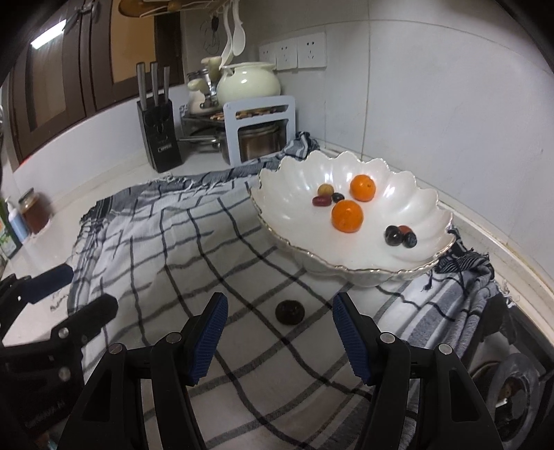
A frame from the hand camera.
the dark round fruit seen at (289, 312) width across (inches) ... 1.1
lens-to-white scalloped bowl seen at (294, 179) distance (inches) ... 13.7
